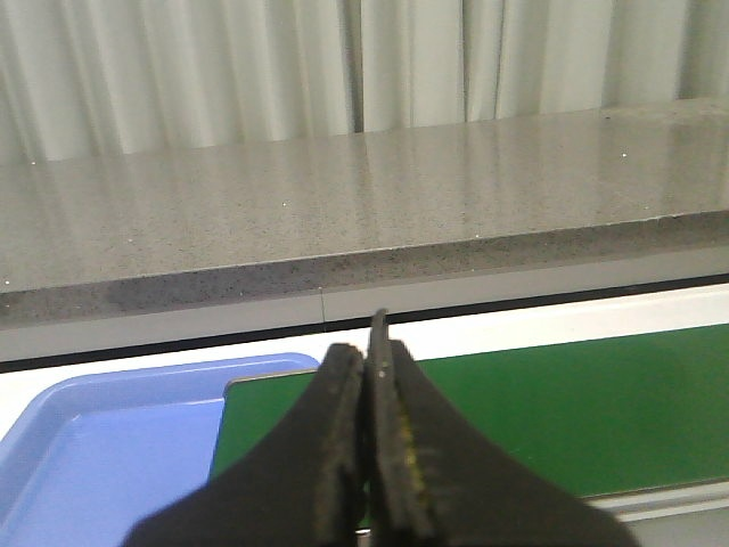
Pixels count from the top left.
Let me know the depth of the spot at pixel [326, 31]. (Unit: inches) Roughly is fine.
Around 44 inches.
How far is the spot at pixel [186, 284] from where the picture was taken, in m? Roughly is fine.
Around 0.59 metres.
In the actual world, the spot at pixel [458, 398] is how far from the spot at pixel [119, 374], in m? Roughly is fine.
Around 0.33 metres.
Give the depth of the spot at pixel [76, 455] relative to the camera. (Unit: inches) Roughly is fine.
Around 19 inches.
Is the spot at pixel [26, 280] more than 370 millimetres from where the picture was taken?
Yes.
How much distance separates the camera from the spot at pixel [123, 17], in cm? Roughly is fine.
Around 105 centimetres.
